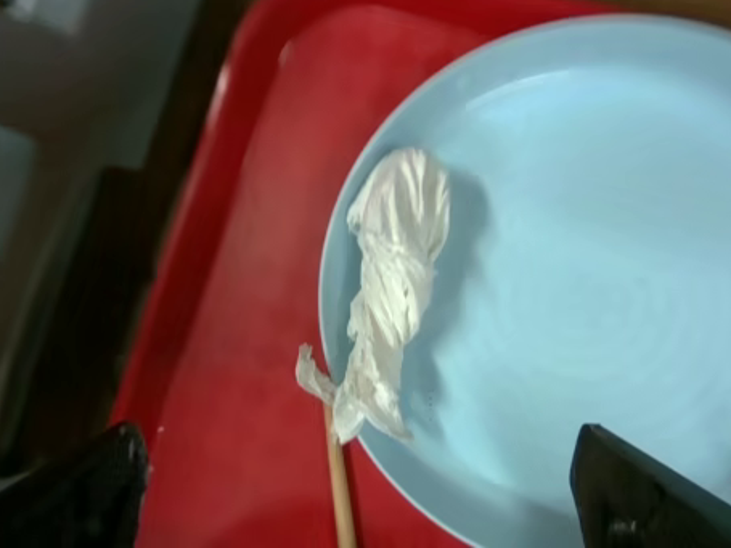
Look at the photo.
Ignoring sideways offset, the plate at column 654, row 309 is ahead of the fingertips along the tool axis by 8.6 centimetres.
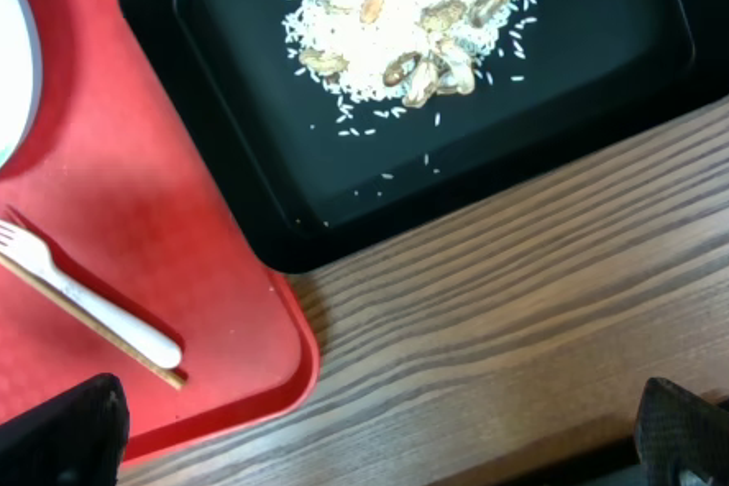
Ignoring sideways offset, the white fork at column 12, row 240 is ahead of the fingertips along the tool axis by 23.5 centimetres.
